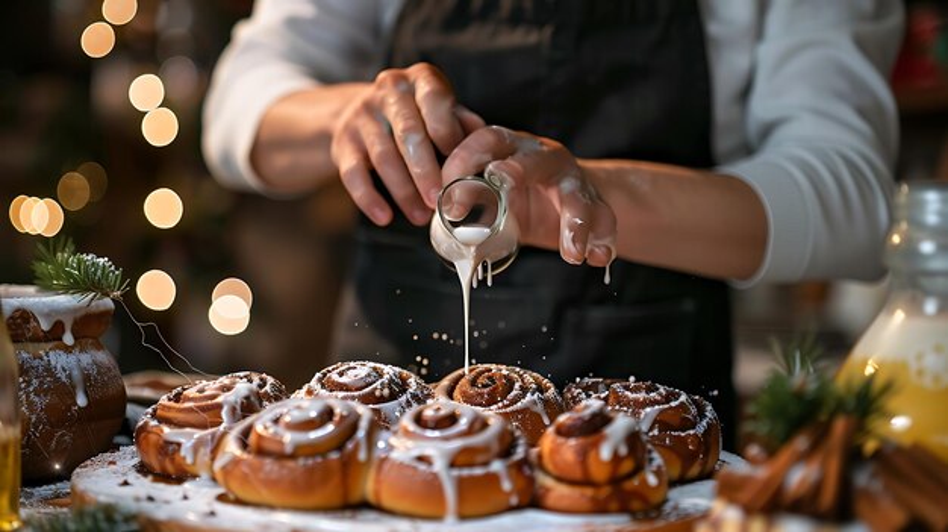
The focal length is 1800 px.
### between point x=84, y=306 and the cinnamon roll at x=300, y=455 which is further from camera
point x=84, y=306

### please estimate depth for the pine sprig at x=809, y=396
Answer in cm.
90.2 centimeters

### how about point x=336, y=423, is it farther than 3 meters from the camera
nope

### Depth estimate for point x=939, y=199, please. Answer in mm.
1025 millimeters

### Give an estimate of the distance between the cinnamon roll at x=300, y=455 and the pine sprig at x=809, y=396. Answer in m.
0.296 meters

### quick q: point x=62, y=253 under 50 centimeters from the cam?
nope

